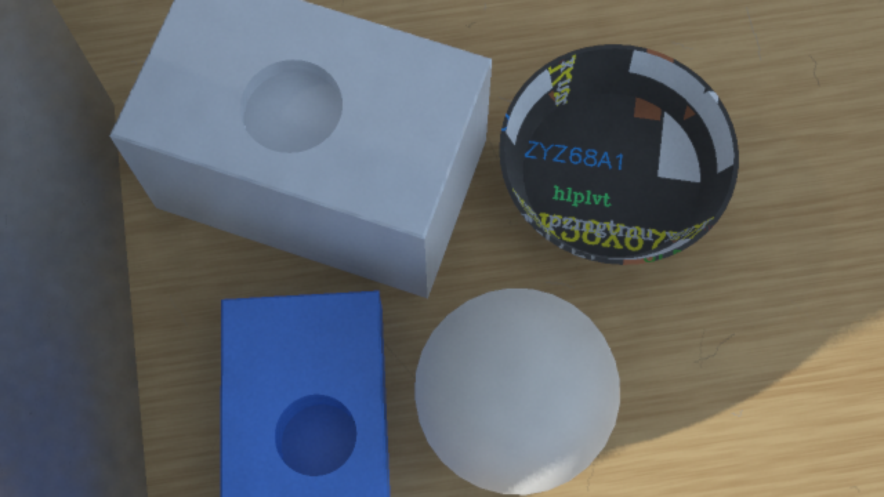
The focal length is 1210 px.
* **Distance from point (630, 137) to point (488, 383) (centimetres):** 8.0
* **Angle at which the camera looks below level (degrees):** 71
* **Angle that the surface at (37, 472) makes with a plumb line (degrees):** 0
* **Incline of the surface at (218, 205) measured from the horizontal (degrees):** 90
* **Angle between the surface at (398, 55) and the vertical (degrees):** 90
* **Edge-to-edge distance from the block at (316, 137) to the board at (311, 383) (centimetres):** 0.5
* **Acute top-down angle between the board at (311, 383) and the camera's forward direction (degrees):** 3
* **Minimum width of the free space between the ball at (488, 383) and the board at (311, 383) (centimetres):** 0.7
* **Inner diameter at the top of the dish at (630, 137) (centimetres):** 4.8
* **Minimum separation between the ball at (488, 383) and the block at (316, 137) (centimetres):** 1.0
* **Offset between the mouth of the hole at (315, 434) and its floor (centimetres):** 1.0
